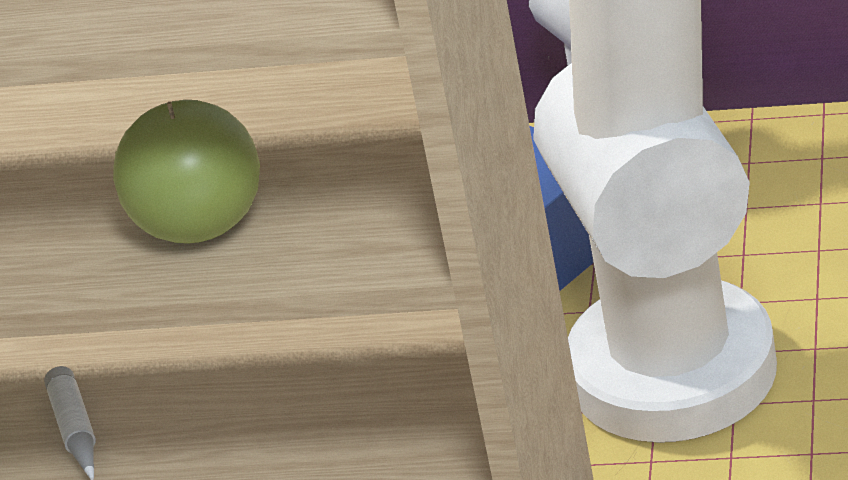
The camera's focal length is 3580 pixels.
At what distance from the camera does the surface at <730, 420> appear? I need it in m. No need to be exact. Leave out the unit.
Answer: 2.3
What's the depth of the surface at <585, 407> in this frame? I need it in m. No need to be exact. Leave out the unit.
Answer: 2.4
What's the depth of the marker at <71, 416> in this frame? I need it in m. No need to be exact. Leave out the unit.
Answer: 2.1
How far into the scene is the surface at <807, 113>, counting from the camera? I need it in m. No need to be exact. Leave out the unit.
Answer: 2.6
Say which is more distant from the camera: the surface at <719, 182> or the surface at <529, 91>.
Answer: surface at <529, 91>
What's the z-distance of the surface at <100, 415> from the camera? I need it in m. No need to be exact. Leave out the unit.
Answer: 2.2
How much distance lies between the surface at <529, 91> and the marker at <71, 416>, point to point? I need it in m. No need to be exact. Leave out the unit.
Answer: 0.7
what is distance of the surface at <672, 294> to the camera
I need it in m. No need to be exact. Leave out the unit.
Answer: 2.3
